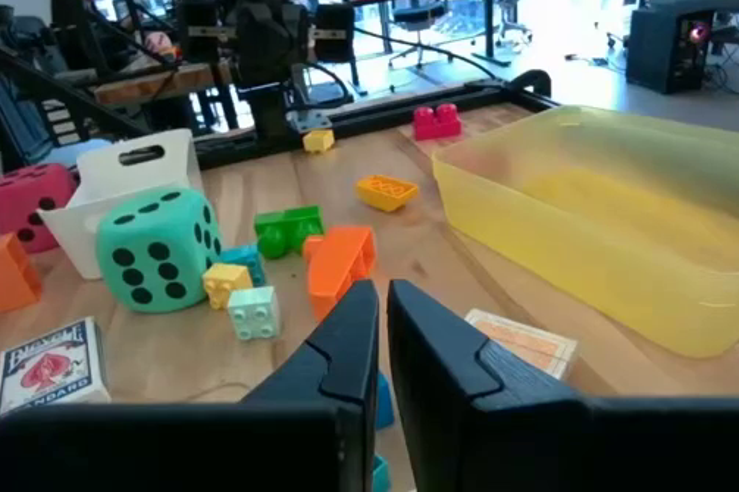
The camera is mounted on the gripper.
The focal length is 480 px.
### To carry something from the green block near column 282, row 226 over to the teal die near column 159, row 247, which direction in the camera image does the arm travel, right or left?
left

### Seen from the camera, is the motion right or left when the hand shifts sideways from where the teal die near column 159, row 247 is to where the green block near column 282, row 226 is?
right

